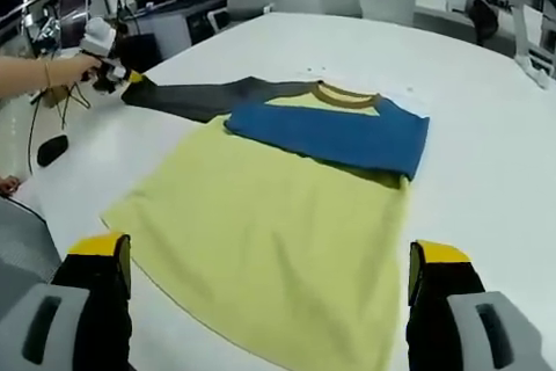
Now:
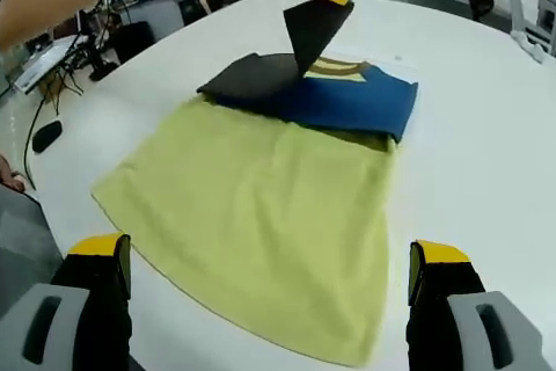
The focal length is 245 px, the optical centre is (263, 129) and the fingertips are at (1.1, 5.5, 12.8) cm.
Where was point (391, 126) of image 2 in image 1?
[405, 165]
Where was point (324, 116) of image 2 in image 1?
[340, 152]
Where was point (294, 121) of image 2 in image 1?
[310, 155]
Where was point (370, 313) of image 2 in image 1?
[382, 345]
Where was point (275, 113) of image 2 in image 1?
[291, 146]
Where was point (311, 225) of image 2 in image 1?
[327, 263]
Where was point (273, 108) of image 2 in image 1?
[290, 141]
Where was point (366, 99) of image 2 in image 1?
[380, 135]
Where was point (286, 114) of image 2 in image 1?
[302, 148]
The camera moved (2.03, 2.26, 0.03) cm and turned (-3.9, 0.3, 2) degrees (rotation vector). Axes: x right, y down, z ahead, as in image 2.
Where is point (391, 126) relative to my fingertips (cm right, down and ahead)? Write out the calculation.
Match in image 1: (405, 165)
Lens distortion: too large to triangulate
Estimated depth ≈ 26.2 cm
Right of the camera ≈ 15.2 cm
Down from the camera ≈ -0.4 cm
Offset = (right, down, depth) - fingertips = (15.2, -0.4, 26.2) - (1.1, 5.5, 12.8) = (14.1, -5.9, 13.4) cm
Between the fingers? no
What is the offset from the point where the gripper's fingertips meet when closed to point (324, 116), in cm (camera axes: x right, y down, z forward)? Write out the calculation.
Match in image 1: (340, 152)
Lens distortion: small
Corrected for the turn = (340, 152) rotated by (3.9, -0.3, -2) degrees = (339, 133)
Disparity in y = 133 - 116 = 17 px
Pixels from centre = 133 - 129 = 4 px
Depth = (focal length · move down - pixels from centre · move ahead) / disparity = (245 · 2.26 - 4 · 0.03) / 17 = (553.7 - 0.12) / 17 = 553.58 / 17 = 32.6 cm
Right of the camera ≈ 8.4 cm
Down from the camera ≈ -1.8 cm
Offset = (right, down, depth) - fingertips = (8.4, -1.8, 32.6) - (1.1, 5.5, 12.8) = (7.3, -7.3, 19.8) cm
Between the fingers? no
